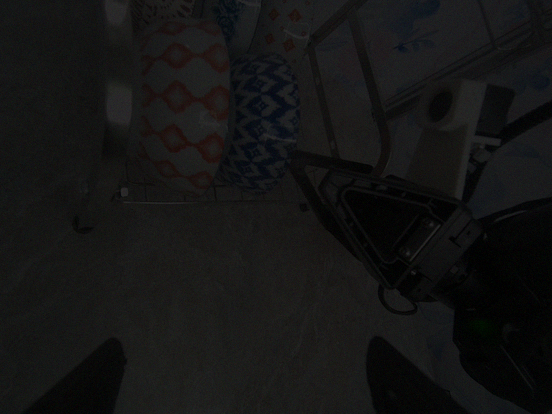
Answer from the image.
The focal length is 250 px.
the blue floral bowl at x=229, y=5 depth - 20 centimeters
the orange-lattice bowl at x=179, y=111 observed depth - 13 centimeters
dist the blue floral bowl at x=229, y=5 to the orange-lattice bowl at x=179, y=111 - 13 centimeters
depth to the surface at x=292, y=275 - 37 centimeters
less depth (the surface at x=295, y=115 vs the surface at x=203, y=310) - the surface at x=295, y=115
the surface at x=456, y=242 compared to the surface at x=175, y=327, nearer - the surface at x=456, y=242
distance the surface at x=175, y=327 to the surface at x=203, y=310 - 3 centimeters
